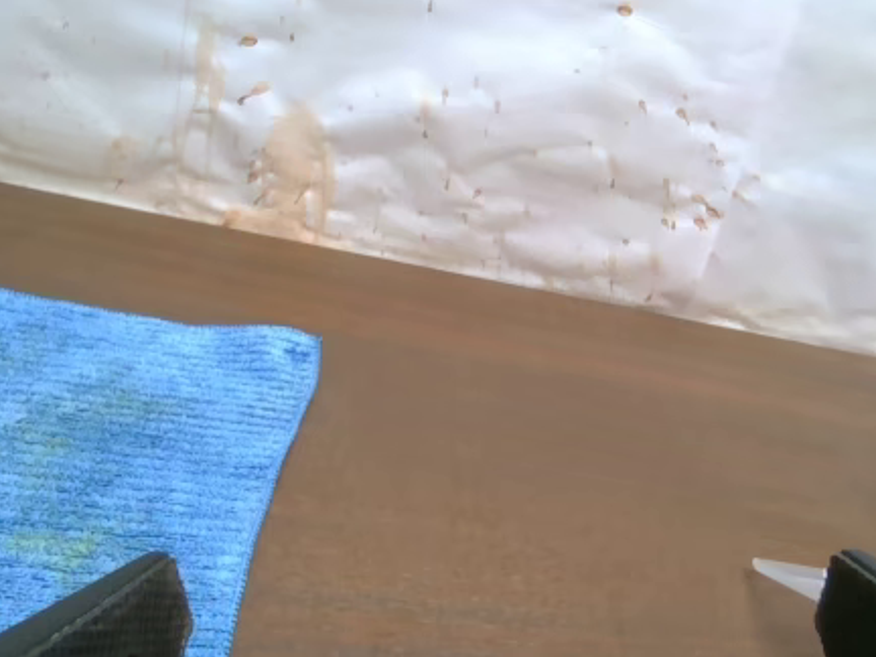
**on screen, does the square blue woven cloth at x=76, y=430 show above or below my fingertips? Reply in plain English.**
In the photo, the square blue woven cloth at x=76, y=430 is above the fingertips.

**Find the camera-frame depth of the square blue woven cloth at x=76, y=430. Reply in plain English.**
0.337m or so.

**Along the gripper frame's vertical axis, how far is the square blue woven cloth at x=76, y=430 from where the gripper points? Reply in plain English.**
Shift 0.113m down.

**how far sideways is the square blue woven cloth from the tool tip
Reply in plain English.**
0.225m to the left, more or less.

